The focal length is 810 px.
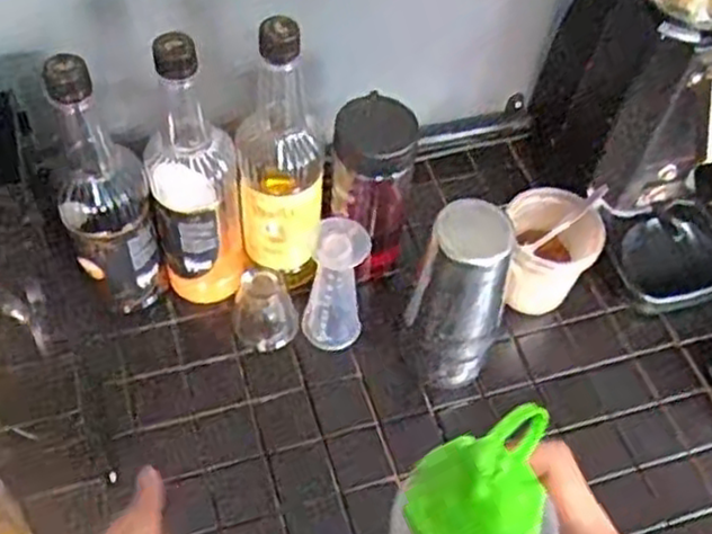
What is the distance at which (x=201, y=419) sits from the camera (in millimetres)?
708

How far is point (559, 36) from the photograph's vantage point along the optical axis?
831 millimetres

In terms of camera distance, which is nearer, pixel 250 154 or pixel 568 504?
pixel 568 504

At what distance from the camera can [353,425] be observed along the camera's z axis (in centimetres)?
71.2

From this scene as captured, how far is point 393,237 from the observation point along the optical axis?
783 millimetres

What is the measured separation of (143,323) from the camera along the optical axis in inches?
29.64

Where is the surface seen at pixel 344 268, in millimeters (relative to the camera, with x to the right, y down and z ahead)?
(-10, 1, 680)

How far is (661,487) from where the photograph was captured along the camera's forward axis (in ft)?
2.305

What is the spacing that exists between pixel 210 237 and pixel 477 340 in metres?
0.245

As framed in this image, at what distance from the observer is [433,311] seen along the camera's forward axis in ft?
2.173

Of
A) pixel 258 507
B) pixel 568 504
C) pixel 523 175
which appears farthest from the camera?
pixel 523 175

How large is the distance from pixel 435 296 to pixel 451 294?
14mm

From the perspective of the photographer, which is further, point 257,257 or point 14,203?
point 257,257

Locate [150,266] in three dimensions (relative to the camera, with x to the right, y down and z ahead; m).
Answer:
(-0.182, 0.000, 0.715)

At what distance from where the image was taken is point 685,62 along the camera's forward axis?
675 millimetres

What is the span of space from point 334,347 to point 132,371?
0.184 meters

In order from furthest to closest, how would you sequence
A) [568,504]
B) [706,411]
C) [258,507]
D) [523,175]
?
[523,175] → [706,411] → [258,507] → [568,504]

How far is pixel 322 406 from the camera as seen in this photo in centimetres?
72.2

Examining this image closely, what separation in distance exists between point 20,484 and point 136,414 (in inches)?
4.31

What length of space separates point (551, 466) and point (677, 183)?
1.516 feet

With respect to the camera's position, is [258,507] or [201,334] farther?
[201,334]

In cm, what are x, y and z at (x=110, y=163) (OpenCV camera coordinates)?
(-18.8, -7.9, 61.9)

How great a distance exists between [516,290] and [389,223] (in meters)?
0.136
